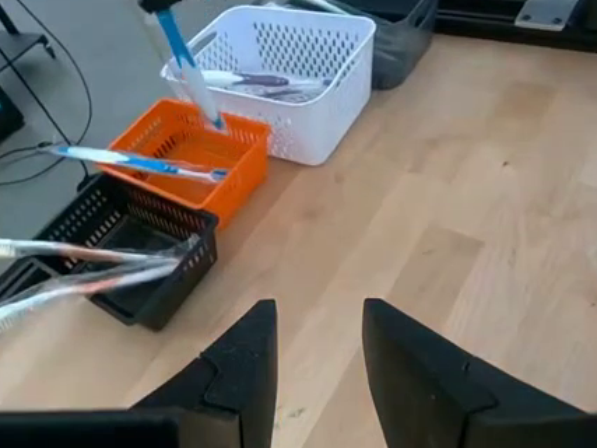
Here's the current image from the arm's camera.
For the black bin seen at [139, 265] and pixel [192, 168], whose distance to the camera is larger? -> pixel [192, 168]
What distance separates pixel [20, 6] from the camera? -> 123.0 inches
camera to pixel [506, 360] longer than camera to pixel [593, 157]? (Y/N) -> N
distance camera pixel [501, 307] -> 13.4 inches
